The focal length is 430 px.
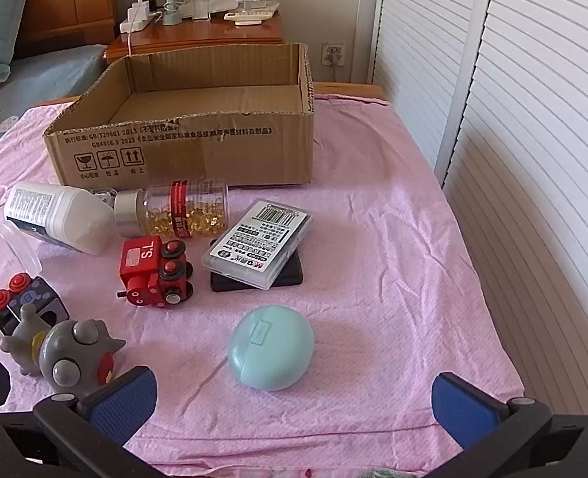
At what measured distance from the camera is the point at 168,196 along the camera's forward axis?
329 millimetres

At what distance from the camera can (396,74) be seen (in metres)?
1.19

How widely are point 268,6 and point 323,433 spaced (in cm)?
130.1

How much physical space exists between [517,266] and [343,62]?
3.746 ft

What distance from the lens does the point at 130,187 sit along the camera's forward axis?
39.0 cm

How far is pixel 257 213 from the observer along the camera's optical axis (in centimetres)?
34.9

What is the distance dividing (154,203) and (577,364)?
493 mm

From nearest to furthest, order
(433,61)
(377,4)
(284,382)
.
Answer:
1. (284,382)
2. (433,61)
3. (377,4)

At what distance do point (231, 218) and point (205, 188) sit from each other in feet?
0.16

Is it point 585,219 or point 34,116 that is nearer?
point 585,219

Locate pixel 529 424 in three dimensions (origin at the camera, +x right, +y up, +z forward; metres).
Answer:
(0.048, -0.037, 0.071)

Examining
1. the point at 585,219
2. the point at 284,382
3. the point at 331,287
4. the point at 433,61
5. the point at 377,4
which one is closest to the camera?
the point at 284,382

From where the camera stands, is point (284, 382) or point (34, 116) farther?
point (34, 116)

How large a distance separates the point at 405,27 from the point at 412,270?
983 millimetres

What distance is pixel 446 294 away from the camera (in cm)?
30.3

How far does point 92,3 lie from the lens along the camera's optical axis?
104.1cm

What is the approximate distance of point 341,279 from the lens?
1.060ft

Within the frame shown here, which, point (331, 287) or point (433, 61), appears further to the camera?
point (433, 61)

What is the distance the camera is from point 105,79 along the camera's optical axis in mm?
476

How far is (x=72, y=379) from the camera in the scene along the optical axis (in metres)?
0.22

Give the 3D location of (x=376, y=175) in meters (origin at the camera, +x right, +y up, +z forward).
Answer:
(0.083, 0.065, 0.427)

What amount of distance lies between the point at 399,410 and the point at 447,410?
5.20 inches

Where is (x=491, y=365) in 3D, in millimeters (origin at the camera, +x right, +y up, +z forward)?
(136, -85, 263)
